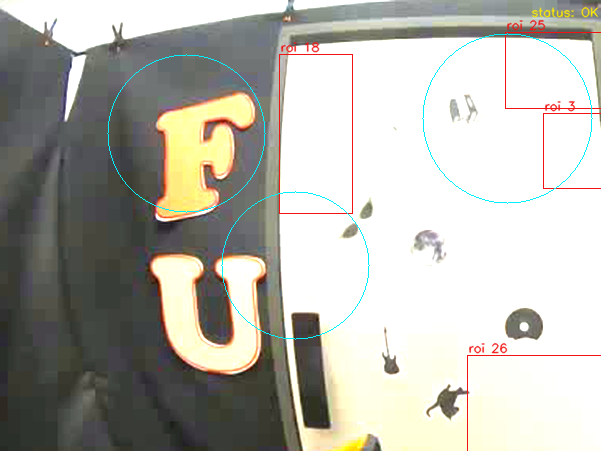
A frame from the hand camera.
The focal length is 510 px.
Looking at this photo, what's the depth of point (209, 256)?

113.9 cm

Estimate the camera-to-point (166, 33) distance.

132.5 cm

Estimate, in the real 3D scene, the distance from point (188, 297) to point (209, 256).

11.7 cm

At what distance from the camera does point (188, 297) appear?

114.2 cm

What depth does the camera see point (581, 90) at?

46.8 cm

